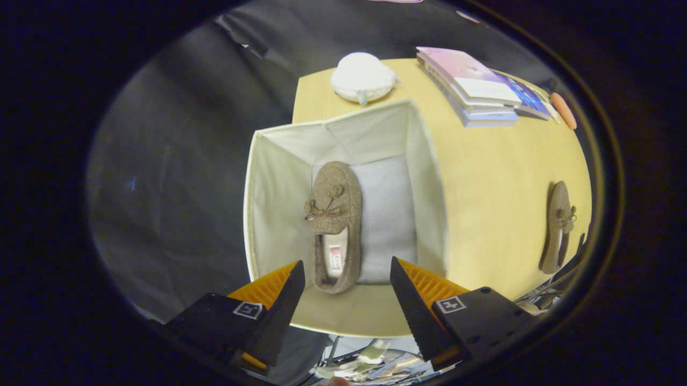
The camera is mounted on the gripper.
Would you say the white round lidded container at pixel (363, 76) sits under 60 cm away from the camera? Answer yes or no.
Yes.
